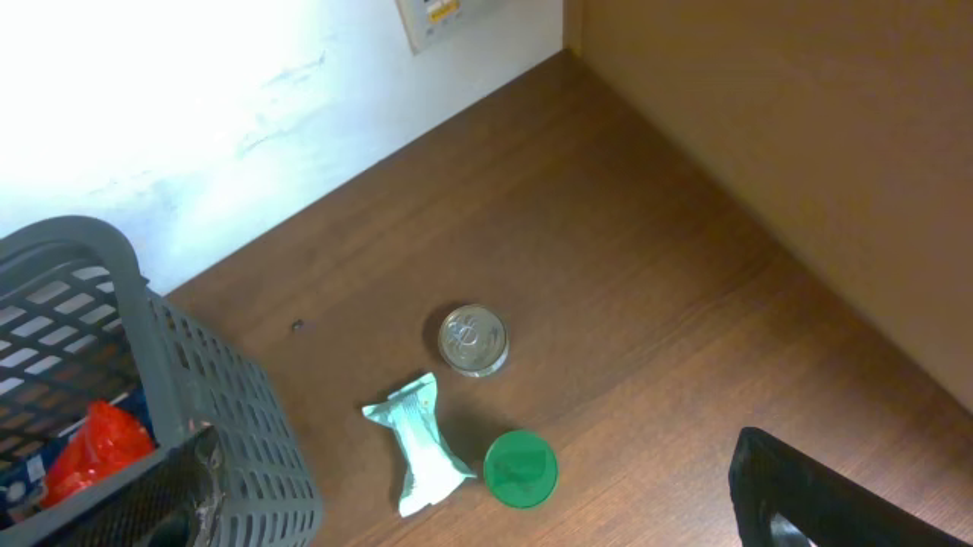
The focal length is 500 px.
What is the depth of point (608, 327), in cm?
55.7
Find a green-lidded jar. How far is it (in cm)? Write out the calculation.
Position in the image: (522, 461)
Edge pixels: (484, 469), (557, 469)
Apparent size = 557 - 484 = 73 px
Real size ≈ 6.4 cm
Depth = focal length · real size / apparent size = 500 · 6.4 / 73 = 43.8 cm
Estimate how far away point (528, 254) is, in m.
0.603
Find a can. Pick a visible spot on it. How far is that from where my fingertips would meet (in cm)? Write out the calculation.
Where the fingertips would meet: at (481, 452), depth ≈ 9.5 cm
Can: at (475, 341), depth ≈ 53.7 cm
Ahead = object depth - fingertip depth = 53.7 - 9.5 = 44.2 cm
Right of the fingertips ≈ -0.7 cm
Down from the fingertips ≈ 4.0 cm
Straight-line distance = √(ahead² + right² + down²) = √(44.2² + (-0.7)² + 4.0²) = 44.4 cm
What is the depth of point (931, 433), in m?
0.479
